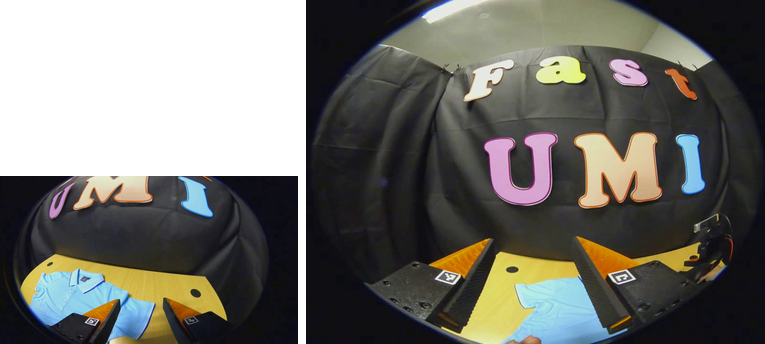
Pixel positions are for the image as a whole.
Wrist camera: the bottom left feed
Prompt: What's the range from the camera to the light blue polo shirt near (78, 295)? Answer in a sentence.
Response: Its depth is about 19.6 cm.

Prompt: What's the range from the camera to the wooden table near (158, 282)? Answer in a sentence.
Response: Its depth is about 35.4 cm.

Prompt: What's the range from the camera to the black cloth wall near (142, 239)? Answer in a sentence.
Response: Its depth is about 33.4 cm.

Prompt: What's the range from the camera to the spot at pixel (119, 292)? Answer in a sentence.
Response: Its depth is about 26.5 cm.

